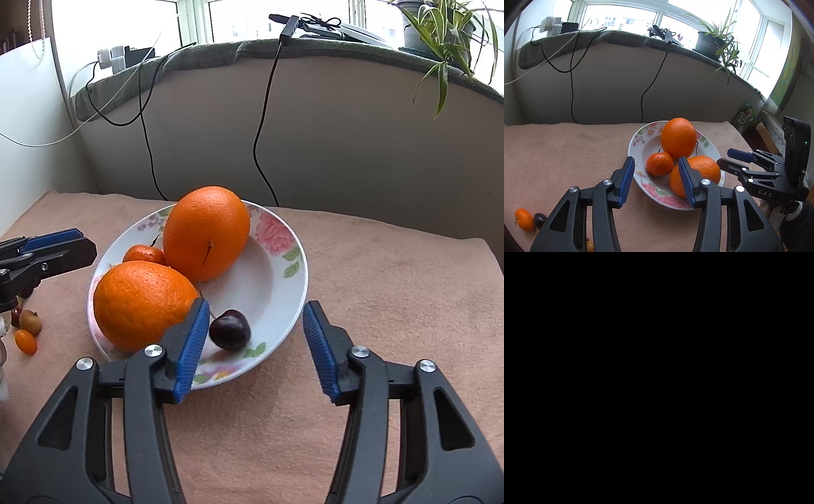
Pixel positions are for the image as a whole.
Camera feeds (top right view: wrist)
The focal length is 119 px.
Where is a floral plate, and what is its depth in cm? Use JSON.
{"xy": [639, 134], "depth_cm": 20.9}
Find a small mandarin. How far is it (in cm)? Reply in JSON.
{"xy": [660, 164], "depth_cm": 16.4}
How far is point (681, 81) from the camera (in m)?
0.39
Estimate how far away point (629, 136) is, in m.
0.24
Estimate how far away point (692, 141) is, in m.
0.19
